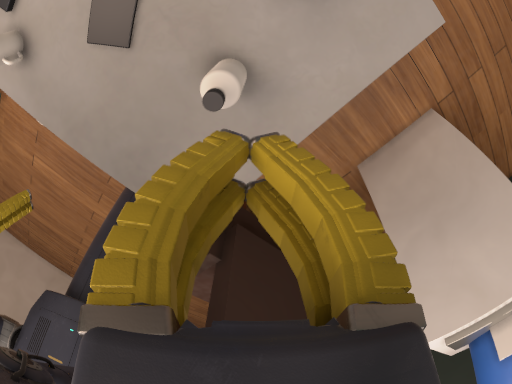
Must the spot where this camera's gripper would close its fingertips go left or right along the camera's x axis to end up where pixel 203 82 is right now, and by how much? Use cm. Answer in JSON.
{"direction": "left", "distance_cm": 8.0}

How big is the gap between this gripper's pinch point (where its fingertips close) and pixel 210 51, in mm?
421

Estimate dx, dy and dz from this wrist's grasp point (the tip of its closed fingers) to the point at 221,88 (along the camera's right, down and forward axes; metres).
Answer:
(-0.048, -0.144, 0.219)

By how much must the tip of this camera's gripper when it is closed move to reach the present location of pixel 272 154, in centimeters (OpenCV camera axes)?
(1.3, -0.4, -2.7)

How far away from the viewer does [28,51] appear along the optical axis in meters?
0.415

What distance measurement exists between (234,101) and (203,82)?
60 millimetres

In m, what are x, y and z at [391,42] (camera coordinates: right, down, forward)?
(0.280, -0.309, 0.414)

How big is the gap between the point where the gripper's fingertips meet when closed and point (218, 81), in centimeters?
27.6

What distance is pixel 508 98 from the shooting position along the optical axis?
1.040 meters

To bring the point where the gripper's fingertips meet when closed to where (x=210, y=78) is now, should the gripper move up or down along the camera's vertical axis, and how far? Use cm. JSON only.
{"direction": "up", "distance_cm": 16.5}

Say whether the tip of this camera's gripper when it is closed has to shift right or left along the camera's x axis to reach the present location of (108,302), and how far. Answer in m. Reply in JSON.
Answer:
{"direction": "left", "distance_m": 0.033}

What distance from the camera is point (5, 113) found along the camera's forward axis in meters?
1.277

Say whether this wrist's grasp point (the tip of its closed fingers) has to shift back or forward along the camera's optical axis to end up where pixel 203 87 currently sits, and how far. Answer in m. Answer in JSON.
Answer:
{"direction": "forward", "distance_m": 0.235}

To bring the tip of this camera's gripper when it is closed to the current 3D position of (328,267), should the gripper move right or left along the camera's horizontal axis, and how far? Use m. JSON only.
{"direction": "right", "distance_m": 0.030}

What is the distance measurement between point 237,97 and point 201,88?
61 mm

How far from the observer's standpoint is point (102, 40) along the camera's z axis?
16.63 inches

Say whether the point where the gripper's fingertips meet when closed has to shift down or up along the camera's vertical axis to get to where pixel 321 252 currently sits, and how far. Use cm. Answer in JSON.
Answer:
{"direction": "down", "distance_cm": 3.6}

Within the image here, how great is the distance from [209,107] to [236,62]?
0.159 meters

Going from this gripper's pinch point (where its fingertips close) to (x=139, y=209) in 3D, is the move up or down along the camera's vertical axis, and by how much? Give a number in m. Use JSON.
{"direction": "down", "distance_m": 0.020}

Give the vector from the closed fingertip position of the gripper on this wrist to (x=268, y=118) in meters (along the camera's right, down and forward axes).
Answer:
(0.033, -0.149, 0.403)
